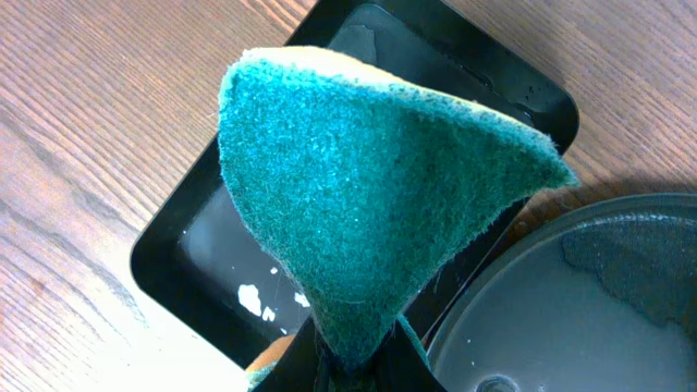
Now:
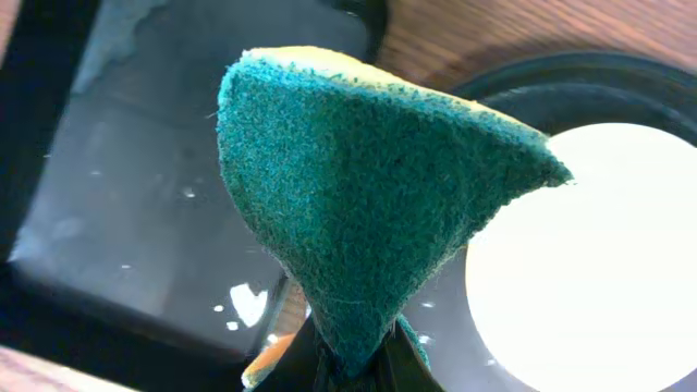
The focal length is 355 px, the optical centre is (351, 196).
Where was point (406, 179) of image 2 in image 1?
moved
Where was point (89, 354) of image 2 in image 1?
[226, 341]
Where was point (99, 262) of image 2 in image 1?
[248, 261]
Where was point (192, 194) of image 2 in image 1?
hidden
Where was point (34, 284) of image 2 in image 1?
[189, 264]
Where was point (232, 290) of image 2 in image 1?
hidden
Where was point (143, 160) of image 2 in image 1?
hidden
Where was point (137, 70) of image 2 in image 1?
hidden
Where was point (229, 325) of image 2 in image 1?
hidden
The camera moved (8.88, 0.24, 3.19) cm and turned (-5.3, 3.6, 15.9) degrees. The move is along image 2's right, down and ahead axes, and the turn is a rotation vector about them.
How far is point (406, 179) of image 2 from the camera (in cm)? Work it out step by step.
In image 1: it moved, so can't triangulate
Estimated depth ≈ 6.4 cm
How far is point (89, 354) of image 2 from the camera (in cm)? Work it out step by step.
In image 1: (226, 341)
Lens distortion: small
Without the rotation = (226, 341) rotated by (5.3, -3.6, -15.9) degrees = (246, 338)
Parallax in x = 246 - 89 = 157 px
Pixels from centre = 246 - 351 = -105 px
Depth = (focal length * move right - pixels from centre * move ahead) / parallax = (355 * 8.88 - (-105) * 3.19) / 157 = (3152.4 - (-334.95)) / 157 = 3487.35 / 157 = 22.2 cm
